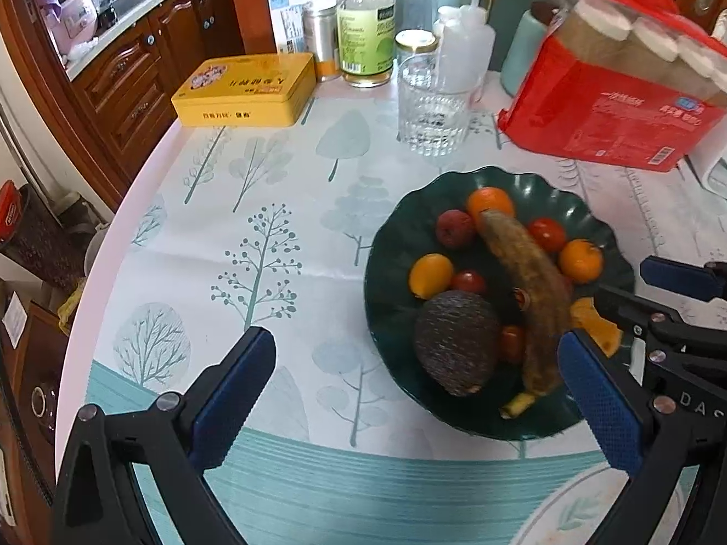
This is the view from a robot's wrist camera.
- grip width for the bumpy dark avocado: 5.4 centimetres
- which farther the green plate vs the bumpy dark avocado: the green plate
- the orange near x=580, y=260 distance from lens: 26.4 centimetres
